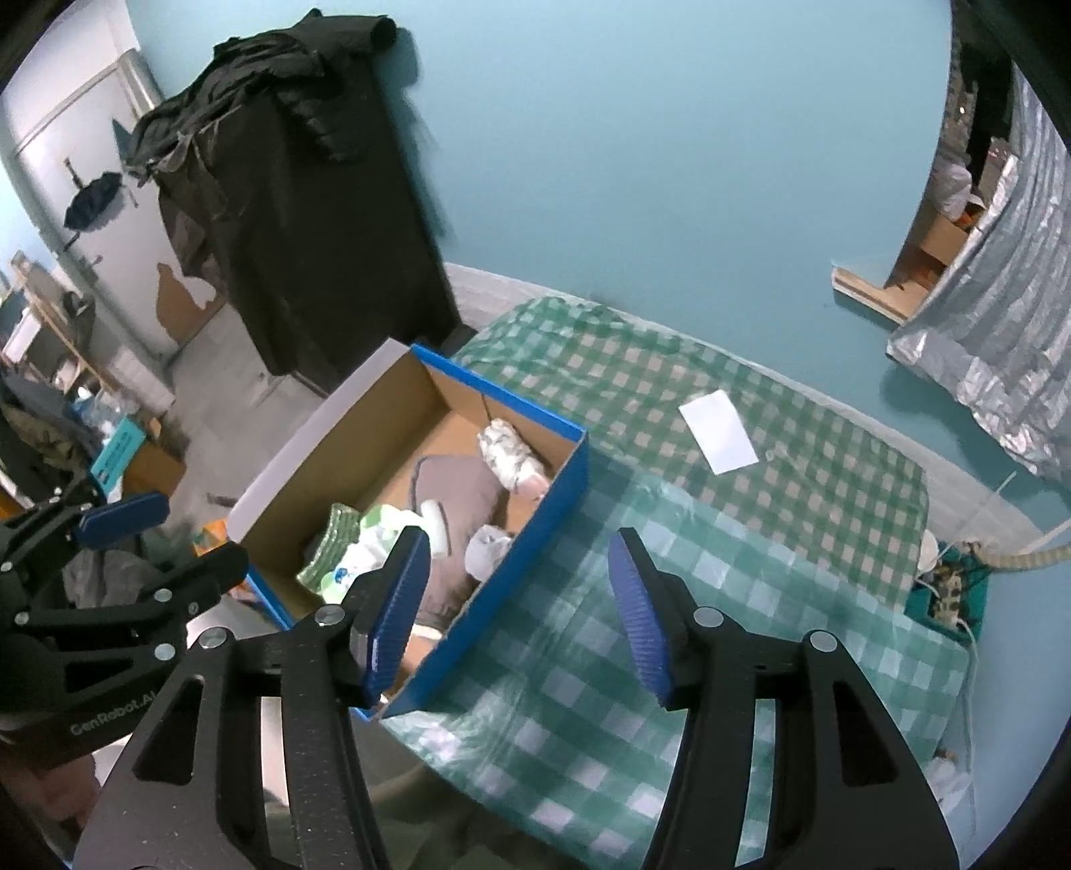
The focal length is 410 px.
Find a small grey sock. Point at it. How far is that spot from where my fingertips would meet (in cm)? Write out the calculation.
Where the fingertips would meet: pixel (522, 546), depth ≈ 12.9 cm
Small grey sock: pixel (486, 549), depth ≈ 36.6 cm
Ahead = object depth − fingertip depth = 36.6 − 12.9 = 23.7 cm
Right of the fingertips ≈ -3.1 cm
Down from the fingertips ≈ 6.9 cm
Distance = √(ahead² + right² + down²) = √(23.7² + (-3.1)² + 6.9²) = 24.9 cm
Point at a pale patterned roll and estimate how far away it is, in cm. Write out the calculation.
Location: (509, 455)
Edges: (496, 476), (531, 448)
Span in pixels = √((531 − 496)² + (476 − 448)²) = 45 px
Physical span ≈ 4.6 cm
Distance = focal length × physical span / span in pixels = 410 × 4.6 / 45 = 41.9 cm
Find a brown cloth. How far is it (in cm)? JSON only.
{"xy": [462, 495], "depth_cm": 43.0}
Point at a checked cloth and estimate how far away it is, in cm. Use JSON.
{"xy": [670, 535], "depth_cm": 40.8}
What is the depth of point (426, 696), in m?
0.339
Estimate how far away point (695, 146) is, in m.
0.534
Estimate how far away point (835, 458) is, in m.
0.737
